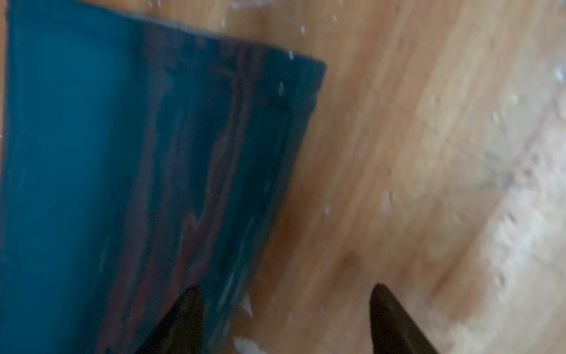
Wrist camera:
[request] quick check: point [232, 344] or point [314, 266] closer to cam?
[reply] Point [314, 266]
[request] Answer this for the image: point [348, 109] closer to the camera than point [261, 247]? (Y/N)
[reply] Y
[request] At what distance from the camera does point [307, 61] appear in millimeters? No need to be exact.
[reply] About 107 millimeters
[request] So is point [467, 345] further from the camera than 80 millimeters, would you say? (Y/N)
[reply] Y
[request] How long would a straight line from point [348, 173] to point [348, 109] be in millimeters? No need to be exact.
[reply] About 23 millimeters
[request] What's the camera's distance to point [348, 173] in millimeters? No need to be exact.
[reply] About 113 millimeters
